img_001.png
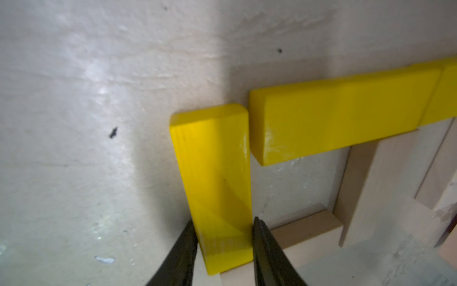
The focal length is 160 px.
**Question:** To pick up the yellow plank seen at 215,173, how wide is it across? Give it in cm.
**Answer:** About 2.9 cm across.

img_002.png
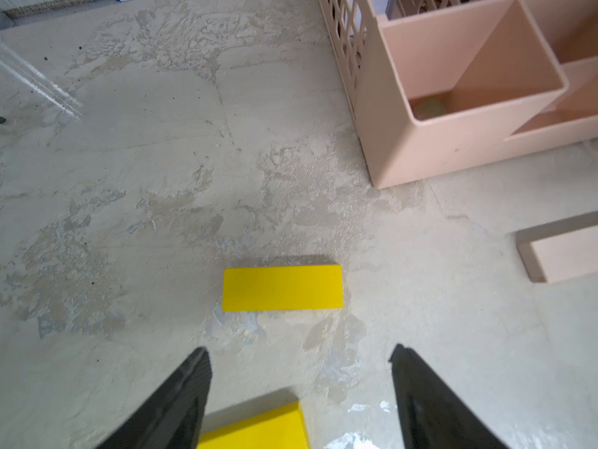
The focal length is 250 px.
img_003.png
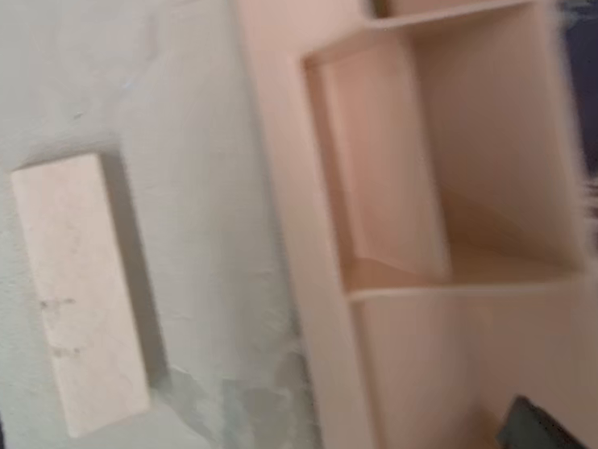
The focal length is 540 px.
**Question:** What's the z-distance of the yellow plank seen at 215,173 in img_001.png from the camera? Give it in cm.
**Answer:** I'd say 6.8 cm.

